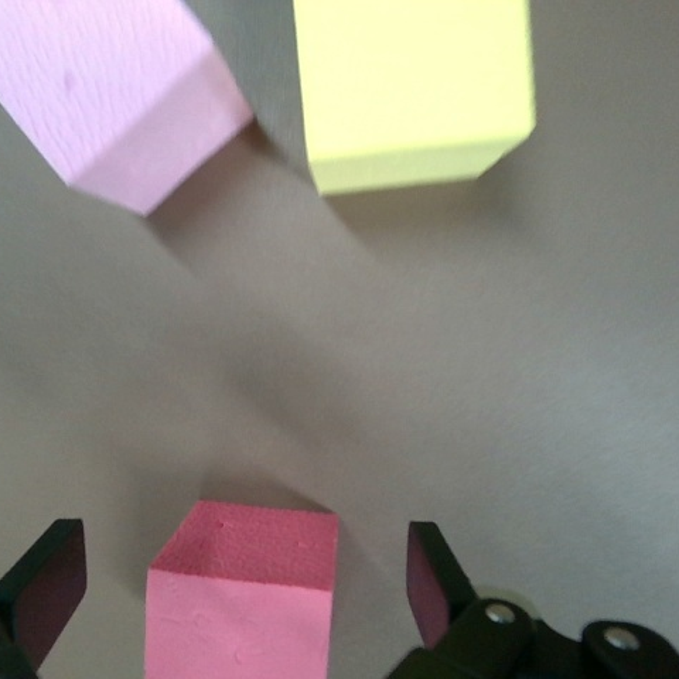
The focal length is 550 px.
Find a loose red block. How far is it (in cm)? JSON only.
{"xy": [241, 603], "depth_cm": 17.0}
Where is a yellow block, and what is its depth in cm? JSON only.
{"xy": [410, 85], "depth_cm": 14.5}
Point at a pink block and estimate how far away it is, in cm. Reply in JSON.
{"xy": [98, 94], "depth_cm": 15.8}
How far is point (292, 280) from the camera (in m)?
0.217
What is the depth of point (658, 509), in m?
0.207
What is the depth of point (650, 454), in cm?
20.6
